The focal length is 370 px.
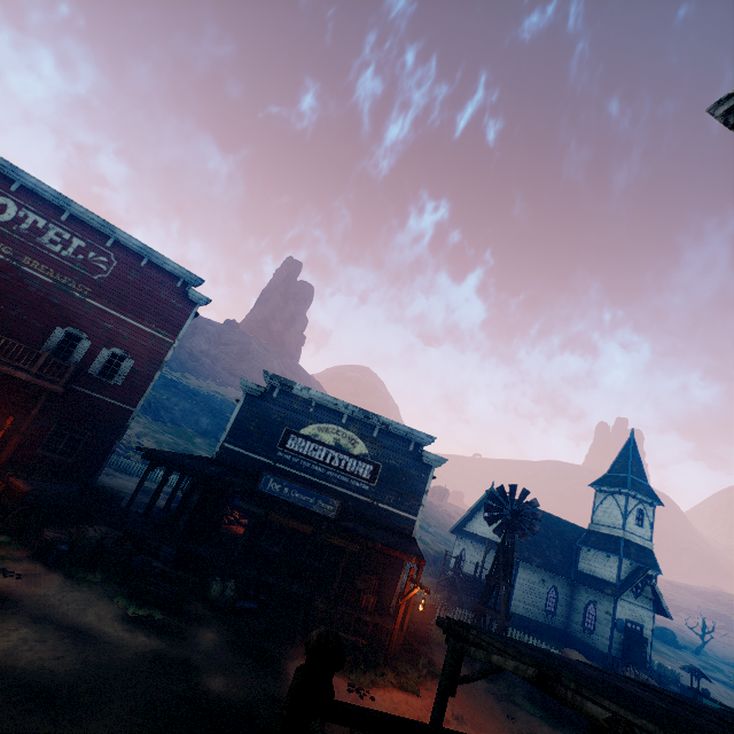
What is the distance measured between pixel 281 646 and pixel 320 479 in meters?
6.60

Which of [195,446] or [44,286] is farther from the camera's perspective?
[195,446]

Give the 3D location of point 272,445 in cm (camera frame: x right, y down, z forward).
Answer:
(-448, 372, 1736)

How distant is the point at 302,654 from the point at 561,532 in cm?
3409

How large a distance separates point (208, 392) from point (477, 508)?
1769 inches

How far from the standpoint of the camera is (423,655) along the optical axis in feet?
47.3

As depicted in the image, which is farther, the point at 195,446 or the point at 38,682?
the point at 195,446

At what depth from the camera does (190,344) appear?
237 ft

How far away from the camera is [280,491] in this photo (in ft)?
49.2

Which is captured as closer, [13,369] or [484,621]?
[13,369]

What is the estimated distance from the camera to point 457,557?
1141 inches

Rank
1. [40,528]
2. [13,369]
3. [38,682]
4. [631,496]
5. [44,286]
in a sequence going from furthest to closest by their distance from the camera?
1. [631,496]
2. [44,286]
3. [13,369]
4. [40,528]
5. [38,682]

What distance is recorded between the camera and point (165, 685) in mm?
8023

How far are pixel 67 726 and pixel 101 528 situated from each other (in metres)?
8.51

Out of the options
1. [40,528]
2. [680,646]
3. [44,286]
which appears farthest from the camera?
[680,646]

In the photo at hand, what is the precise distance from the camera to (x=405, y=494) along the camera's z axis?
17.5 meters

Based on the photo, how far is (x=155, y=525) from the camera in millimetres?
15445

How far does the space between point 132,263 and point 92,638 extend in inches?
666

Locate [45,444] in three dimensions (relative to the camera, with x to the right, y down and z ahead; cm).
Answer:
(-1483, 357, 1692)

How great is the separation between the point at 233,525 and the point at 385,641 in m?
11.3

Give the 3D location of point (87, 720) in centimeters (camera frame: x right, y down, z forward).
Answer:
(-489, 620, 643)

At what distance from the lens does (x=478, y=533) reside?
1471 inches

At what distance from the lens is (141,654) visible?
344 inches
